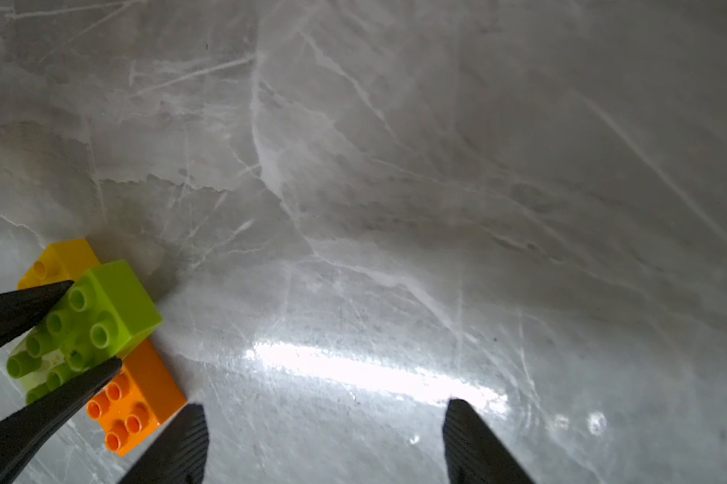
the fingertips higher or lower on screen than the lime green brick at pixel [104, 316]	lower
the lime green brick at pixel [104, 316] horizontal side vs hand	left
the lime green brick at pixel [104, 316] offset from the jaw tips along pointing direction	6 centimeters
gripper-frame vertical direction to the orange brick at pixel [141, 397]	down
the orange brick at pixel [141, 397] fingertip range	11 centimeters
